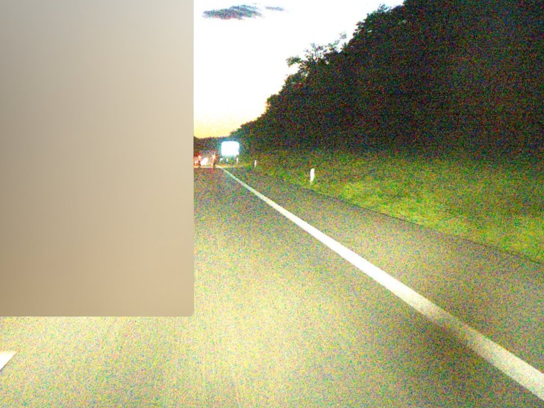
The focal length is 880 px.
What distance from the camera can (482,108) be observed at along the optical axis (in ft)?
122

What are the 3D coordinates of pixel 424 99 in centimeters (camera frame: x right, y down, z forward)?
(923, -605, 5370)

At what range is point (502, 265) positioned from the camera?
1358 cm

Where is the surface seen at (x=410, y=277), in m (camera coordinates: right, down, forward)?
(1.84, 0.93, 11.85)

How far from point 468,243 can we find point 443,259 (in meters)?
3.11

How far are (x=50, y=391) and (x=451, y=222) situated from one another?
52.3ft

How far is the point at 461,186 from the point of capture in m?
30.8

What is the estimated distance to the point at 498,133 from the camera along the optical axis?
1361 inches

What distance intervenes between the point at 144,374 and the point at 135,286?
4236 mm

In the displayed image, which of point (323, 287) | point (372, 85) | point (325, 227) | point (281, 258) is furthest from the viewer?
point (372, 85)

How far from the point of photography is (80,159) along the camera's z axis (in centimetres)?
7294

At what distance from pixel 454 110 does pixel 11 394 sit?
39.7 meters

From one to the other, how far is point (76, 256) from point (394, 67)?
4789 cm

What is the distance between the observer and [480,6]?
2726 inches

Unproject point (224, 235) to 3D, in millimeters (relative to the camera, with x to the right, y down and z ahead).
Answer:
(-926, 590, 17182)

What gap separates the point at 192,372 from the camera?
6384mm

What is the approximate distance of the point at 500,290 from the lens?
10.8 meters

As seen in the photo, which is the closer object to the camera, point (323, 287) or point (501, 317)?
point (501, 317)

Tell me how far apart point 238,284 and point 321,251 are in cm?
450

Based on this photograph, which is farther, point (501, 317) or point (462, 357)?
point (501, 317)

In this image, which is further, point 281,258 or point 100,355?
point 281,258

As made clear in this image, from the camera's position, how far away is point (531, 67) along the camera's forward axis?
3899cm

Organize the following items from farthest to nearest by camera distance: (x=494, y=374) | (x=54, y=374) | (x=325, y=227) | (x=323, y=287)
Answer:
(x=325, y=227) > (x=323, y=287) > (x=494, y=374) > (x=54, y=374)
